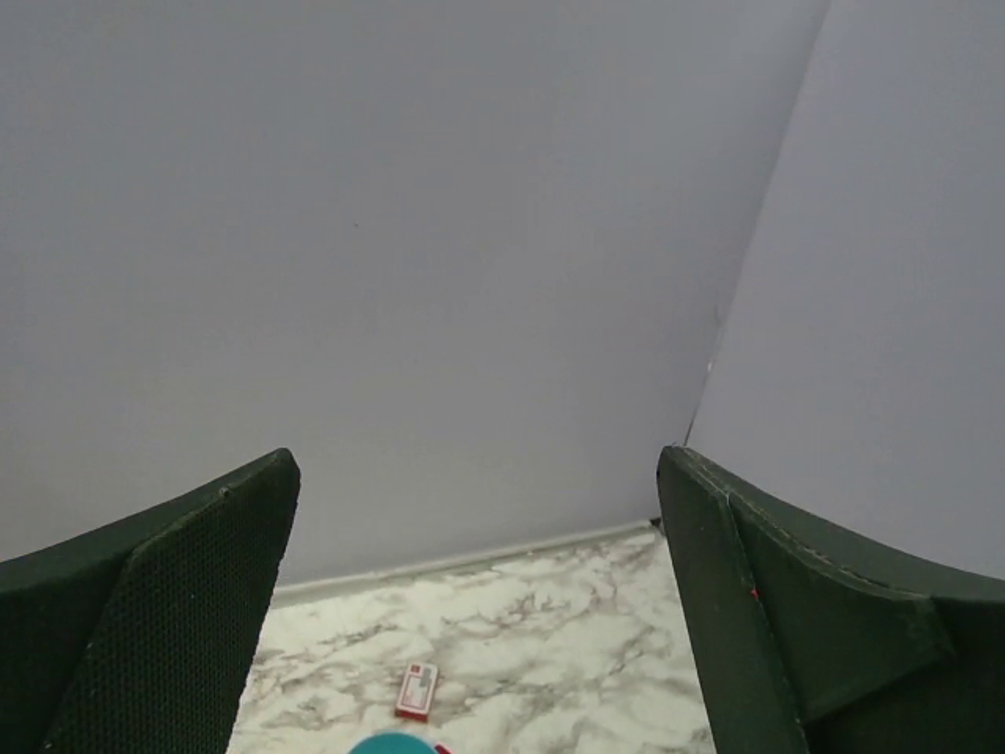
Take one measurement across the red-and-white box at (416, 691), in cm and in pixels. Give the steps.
Real span ≈ 6.4 cm
Endpoints: (410, 717), (423, 663)
Apparent span = √((423 - 410)² + (717 - 663)²) = 56 px
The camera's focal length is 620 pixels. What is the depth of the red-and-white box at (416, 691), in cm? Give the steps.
Depth = focal length × real span / apparent span = 620 × 6.4 / 56 = 70.9 cm
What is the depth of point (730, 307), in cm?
101.9
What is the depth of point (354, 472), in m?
0.812
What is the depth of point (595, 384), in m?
0.949
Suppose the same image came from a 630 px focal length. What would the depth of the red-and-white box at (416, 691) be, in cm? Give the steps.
Depth = focal length × real span / apparent span = 630 × 6.4 / 56 = 72.0 cm
